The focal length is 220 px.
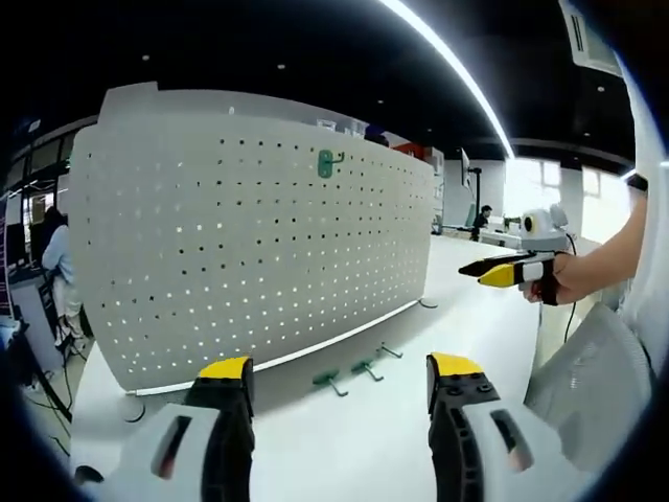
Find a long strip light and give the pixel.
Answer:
[453, 62]

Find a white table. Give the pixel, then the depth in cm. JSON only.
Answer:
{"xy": [355, 439], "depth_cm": 19.5}

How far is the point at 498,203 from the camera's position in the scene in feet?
14.106

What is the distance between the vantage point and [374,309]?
0.460 metres

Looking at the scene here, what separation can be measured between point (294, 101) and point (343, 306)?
3209 mm

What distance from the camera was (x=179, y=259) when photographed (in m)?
0.212

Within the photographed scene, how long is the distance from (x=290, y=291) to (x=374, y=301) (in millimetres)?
205

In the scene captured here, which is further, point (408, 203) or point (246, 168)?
point (408, 203)

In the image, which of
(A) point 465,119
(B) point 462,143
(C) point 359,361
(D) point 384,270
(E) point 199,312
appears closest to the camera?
(E) point 199,312

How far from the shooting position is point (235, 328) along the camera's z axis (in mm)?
275

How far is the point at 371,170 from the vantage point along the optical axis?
0.373 metres

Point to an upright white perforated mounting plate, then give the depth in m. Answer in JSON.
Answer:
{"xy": [250, 230], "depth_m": 0.265}

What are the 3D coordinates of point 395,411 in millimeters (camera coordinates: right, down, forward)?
(77, 209, 237)

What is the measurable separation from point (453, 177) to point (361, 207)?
218.41 inches

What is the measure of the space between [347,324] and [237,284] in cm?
23.2

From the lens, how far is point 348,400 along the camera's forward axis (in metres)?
0.262

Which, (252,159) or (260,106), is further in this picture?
(260,106)

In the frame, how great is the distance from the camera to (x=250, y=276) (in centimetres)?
27.7

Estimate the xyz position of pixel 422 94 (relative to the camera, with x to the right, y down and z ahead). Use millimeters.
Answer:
(1252, -2390, 2451)

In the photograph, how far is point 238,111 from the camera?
2.148 metres
